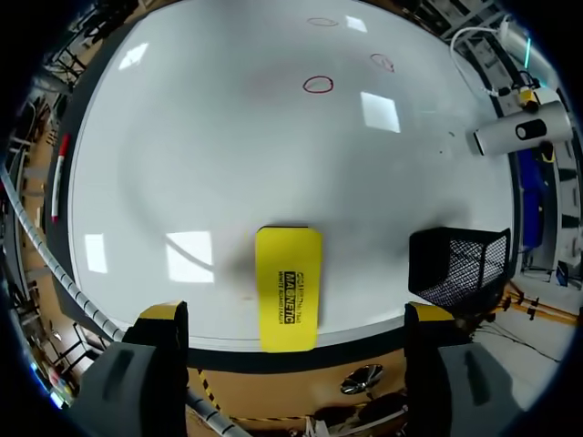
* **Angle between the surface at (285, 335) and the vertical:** 87°
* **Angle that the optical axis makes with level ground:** 83°
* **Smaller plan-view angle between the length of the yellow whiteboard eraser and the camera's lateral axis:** 89°
